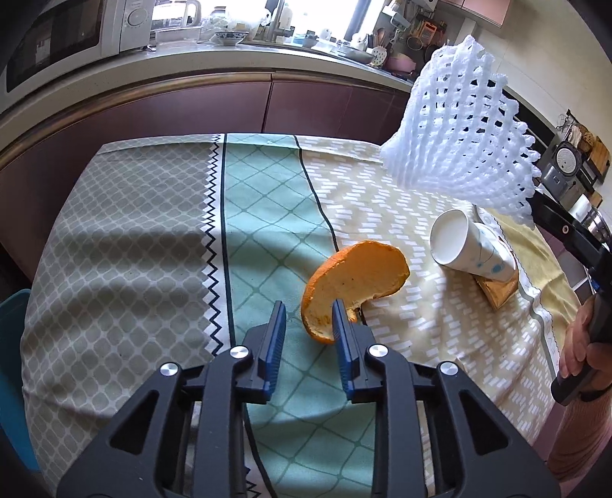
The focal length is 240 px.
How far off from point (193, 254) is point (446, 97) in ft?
0.56

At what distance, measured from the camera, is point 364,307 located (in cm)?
15.4

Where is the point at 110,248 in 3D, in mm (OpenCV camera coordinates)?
(-138, 1, 122)

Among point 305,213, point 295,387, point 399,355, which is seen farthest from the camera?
point 305,213

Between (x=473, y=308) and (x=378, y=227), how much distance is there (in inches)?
4.99

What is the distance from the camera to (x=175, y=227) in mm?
148

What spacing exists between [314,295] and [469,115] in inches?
4.80

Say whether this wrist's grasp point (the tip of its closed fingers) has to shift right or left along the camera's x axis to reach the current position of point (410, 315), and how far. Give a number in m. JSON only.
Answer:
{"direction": "right", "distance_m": 0.077}

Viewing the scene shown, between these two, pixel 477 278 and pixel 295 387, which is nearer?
pixel 295 387

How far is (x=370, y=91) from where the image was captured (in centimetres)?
72.5

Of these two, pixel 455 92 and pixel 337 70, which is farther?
pixel 337 70

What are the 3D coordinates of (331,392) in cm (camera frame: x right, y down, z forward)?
(1.3, 7.9, 11.1)

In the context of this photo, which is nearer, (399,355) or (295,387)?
(399,355)

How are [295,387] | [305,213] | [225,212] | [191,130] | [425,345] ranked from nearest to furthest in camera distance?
[295,387] → [425,345] → [225,212] → [305,213] → [191,130]

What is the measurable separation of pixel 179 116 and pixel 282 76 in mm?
263

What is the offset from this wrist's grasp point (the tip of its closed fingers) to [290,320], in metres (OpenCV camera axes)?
(-0.010, 0.009, 0.006)

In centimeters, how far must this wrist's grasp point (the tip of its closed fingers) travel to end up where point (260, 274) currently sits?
3.9

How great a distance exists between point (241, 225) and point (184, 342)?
90 mm

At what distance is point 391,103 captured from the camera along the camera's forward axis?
89.1cm

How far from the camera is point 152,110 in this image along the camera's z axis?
0.31 meters

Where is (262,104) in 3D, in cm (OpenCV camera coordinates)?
(-10.8, -34.3, 48.9)

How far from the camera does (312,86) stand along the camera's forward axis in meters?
0.54

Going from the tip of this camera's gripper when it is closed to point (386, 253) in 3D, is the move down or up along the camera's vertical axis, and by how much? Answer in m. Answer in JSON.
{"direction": "up", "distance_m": 0.031}

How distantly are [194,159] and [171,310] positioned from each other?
0.508 ft

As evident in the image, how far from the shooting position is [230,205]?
18.0 centimetres

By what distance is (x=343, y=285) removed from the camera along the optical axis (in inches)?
5.31

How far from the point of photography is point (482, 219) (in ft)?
1.02
